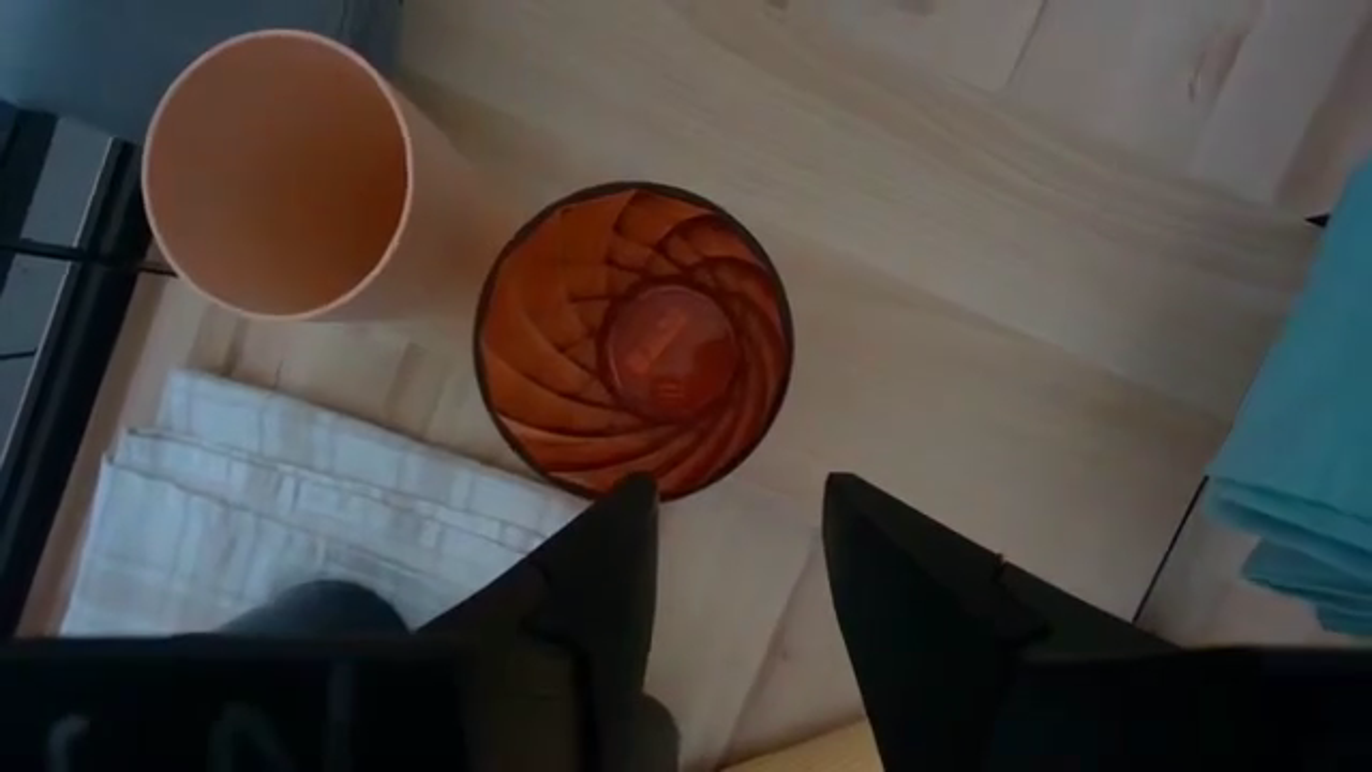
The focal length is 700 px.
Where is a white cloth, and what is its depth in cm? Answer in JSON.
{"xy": [264, 494], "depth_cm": 35.5}
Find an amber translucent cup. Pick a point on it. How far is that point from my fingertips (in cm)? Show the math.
Where the fingertips would meet: at (754, 513), depth: about 11.0 cm
Amber translucent cup: at (678, 367), depth: about 29.9 cm
Ahead = object depth - fingertip depth = 29.9 - 11.0 = 18.9 cm
Right of the fingertips: about -1.5 cm
Down from the fingertips: about -3.0 cm
Distance = sqrt(ahead^2 + right^2 + down^2) = sqrt(18.9^2 + (-1.5)^2 + (-3.0)^2) = 19.2 cm
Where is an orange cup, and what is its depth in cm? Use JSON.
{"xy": [316, 221], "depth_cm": 23.0}
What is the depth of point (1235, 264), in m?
0.29
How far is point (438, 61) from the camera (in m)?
0.31
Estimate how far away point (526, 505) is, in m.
0.34
